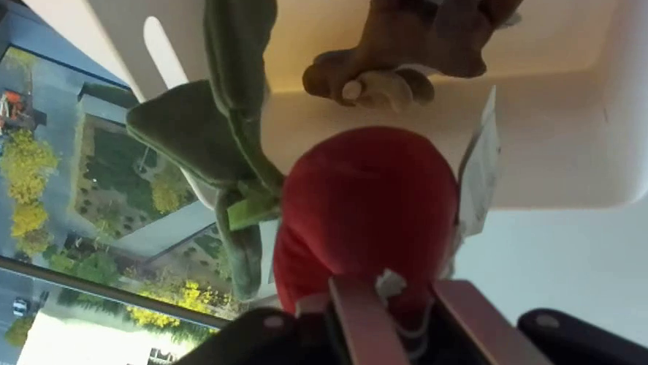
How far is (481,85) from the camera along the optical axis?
54.2 centimetres

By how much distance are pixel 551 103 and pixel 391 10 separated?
0.183 metres

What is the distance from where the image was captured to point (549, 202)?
469mm

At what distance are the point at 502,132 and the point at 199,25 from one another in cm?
29.4

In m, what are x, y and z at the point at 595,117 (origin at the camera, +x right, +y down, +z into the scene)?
(0.240, -0.057, 0.505)

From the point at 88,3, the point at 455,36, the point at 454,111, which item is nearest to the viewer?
the point at 88,3

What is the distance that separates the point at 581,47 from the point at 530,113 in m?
0.072

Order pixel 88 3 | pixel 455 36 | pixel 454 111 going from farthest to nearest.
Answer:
pixel 454 111 → pixel 455 36 → pixel 88 3

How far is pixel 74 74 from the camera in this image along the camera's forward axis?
1.978 metres

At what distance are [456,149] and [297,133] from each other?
15.9 cm

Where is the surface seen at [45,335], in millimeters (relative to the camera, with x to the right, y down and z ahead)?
(-937, 514, 1709)

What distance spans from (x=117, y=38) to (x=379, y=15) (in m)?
0.210

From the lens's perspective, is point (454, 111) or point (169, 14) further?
point (454, 111)

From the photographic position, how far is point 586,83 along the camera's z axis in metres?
0.524

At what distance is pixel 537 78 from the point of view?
536 mm

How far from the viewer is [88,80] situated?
1.999 metres

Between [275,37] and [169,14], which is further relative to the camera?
[275,37]

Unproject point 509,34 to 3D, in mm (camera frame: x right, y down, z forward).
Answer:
(165, -133, 507)

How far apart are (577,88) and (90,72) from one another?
74.29 inches

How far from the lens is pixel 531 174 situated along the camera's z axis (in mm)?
485

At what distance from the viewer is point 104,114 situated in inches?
78.34

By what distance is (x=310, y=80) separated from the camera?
530 mm

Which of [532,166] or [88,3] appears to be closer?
[88,3]
